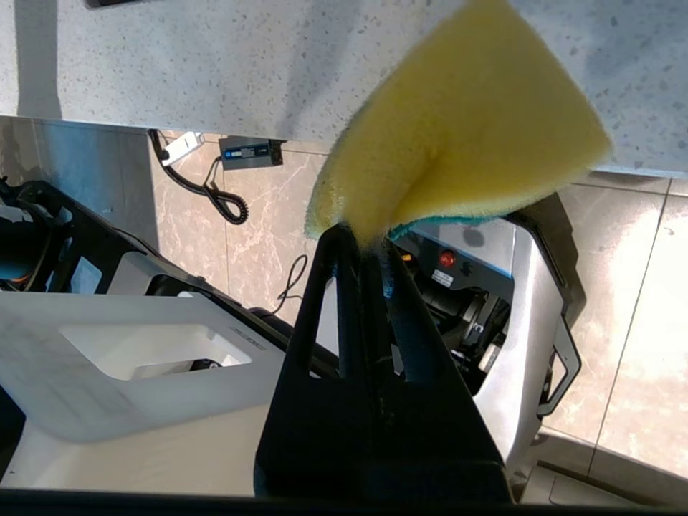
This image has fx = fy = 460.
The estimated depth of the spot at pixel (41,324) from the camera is 0.254 m.
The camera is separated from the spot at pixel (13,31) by 0.472 m.
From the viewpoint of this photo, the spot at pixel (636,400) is 1.083 m away.
